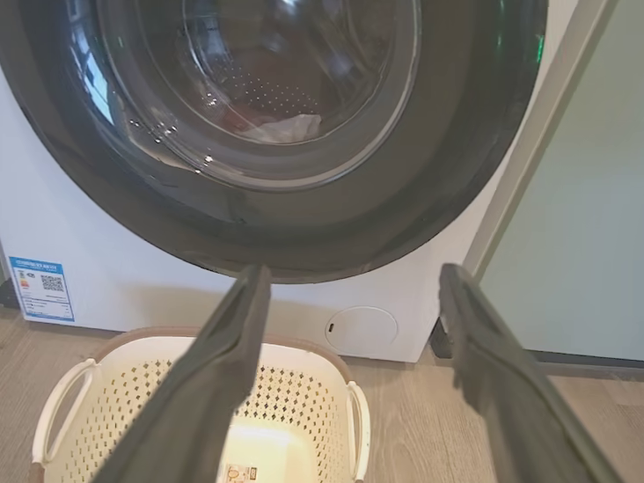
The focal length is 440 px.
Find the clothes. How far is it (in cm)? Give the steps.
Position in the image: (275, 130)
Edge pixels: (251, 140), (319, 123)
Size in the image = sqrt((319 - 251)^2 + (140 - 123)^2) = 70 px
Physical size ≈ 8.1 cm
Depth = focal length * physical size / size in the image = 440 * 8.1 / 70 = 50.9 cm
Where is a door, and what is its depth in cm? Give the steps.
Position in the image: (482, 98)
Edge pixels: (18, 103), (528, 103)
Size in the image = 528 - 18 = 510 px
Physical size ≈ 47.9 cm
Depth = focal length * physical size / size in the image = 440 * 47.9 / 510 = 41.3 cm
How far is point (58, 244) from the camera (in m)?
0.551
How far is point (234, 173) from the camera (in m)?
0.489
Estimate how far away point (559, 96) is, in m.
0.491
